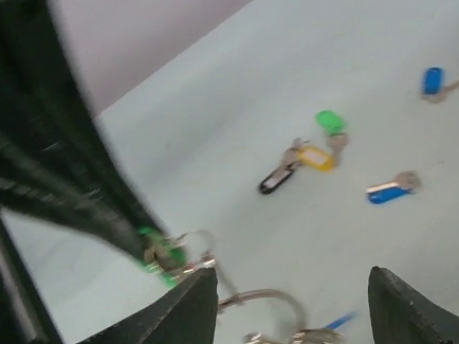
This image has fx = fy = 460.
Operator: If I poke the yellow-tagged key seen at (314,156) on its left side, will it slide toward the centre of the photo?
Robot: no
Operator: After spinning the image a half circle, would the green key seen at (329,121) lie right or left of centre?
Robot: left
